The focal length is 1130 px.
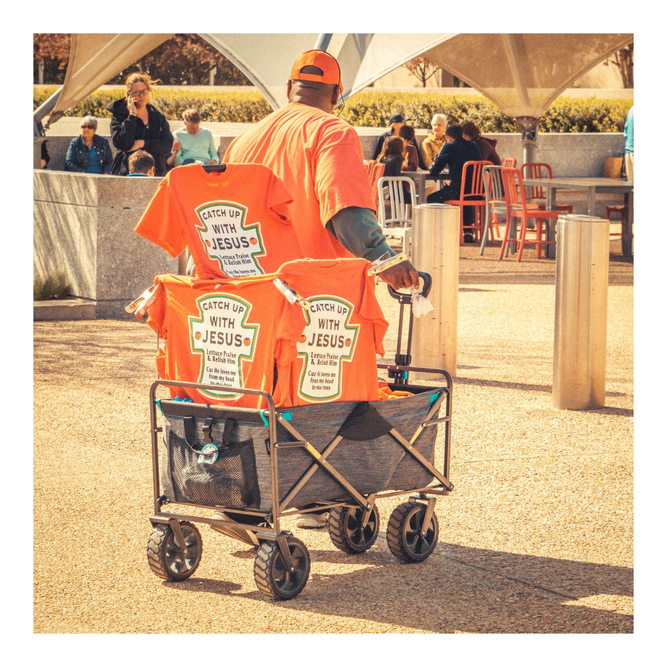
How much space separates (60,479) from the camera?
5637 millimetres

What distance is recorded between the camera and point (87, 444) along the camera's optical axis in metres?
6.29

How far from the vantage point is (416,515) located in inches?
179

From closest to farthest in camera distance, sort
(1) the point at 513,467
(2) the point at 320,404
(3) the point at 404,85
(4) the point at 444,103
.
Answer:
(2) the point at 320,404 < (1) the point at 513,467 < (4) the point at 444,103 < (3) the point at 404,85

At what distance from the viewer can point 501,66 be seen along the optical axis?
64.5ft

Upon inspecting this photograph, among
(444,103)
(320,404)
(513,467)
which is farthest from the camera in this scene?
(444,103)

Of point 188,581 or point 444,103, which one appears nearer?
point 188,581

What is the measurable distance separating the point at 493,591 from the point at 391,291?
1215mm

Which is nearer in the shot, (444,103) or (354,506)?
(354,506)

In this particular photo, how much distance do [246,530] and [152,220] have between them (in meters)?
1.23

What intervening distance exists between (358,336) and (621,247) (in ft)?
44.3

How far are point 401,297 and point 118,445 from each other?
2.40 meters

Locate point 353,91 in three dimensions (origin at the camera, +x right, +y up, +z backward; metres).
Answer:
(0.25, 3.05, -14.21)

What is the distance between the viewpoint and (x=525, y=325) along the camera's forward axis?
10.3 m

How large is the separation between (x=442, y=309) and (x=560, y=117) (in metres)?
19.8

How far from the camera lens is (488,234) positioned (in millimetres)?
17062

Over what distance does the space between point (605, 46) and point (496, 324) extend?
9.67 m

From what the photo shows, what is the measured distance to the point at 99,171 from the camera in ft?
51.2

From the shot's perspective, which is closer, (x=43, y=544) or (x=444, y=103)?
(x=43, y=544)

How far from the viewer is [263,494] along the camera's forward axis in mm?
4000

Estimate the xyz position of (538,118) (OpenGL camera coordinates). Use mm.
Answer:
(3538, 3711, -19406)

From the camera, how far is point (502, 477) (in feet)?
18.6

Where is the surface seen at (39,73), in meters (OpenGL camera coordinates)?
(-10.38, 9.18, -39.81)
